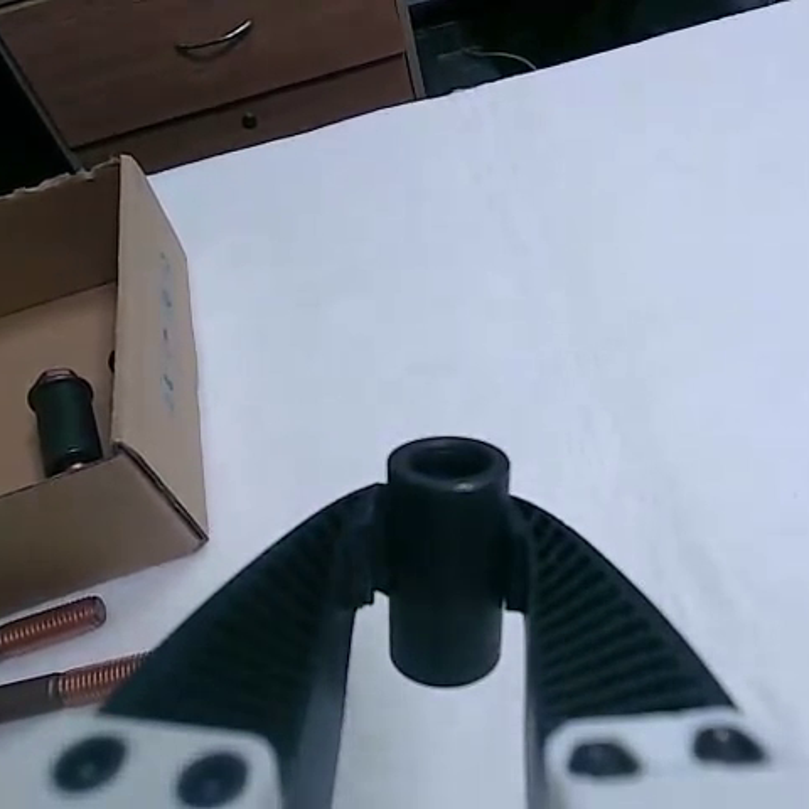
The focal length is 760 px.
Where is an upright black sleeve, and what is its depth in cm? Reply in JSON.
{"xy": [445, 572], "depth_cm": 12.4}
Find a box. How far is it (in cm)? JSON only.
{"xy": [155, 386], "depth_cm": 22.0}
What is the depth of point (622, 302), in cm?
25.5
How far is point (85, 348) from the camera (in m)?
0.286
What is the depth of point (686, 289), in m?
0.253
